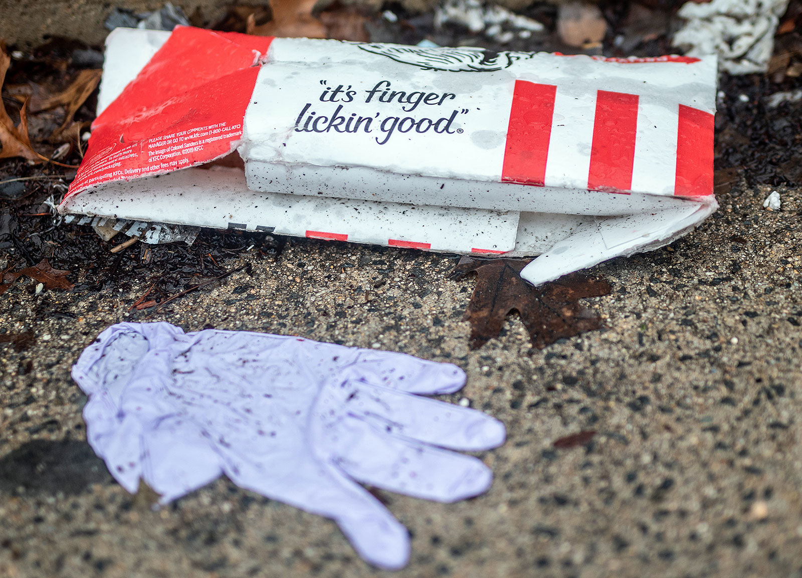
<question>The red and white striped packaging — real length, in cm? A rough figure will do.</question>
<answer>About 30 cm.</answer>
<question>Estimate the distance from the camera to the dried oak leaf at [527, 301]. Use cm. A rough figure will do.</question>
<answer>About 34 cm.</answer>
